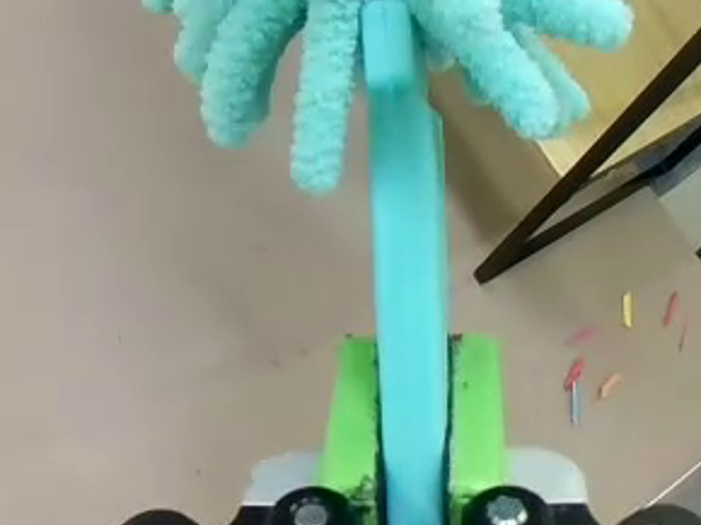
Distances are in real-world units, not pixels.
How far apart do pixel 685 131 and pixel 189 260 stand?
35.0 centimetres

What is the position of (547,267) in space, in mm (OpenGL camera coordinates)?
(146, -5, -642)

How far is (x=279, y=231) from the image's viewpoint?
61.6 centimetres

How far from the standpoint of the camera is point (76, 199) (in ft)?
1.959

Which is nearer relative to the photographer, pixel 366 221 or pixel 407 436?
pixel 407 436

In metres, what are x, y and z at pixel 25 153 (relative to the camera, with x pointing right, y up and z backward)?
(-0.236, 0.074, -0.601)

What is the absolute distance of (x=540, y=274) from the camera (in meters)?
0.639

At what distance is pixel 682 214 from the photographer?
169.5 centimetres

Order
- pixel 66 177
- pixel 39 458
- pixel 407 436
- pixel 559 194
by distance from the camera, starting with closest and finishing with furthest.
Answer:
pixel 407 436 < pixel 559 194 < pixel 39 458 < pixel 66 177

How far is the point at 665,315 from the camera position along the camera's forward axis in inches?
25.44

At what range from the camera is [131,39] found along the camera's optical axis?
0.645 m

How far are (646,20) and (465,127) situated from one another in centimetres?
17.7

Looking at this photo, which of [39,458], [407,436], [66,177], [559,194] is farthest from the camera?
[66,177]

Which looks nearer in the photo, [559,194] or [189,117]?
[559,194]

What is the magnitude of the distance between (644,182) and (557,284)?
0.120m

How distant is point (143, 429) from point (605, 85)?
1.198 ft

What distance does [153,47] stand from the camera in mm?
646

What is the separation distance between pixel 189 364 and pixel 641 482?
0.330 m

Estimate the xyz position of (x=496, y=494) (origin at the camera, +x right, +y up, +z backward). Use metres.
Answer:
(0.018, -0.030, -0.107)

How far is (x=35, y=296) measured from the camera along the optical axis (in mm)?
571

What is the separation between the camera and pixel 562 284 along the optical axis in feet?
2.097

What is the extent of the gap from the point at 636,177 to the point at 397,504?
59.0cm

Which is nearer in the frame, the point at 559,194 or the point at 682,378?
the point at 559,194
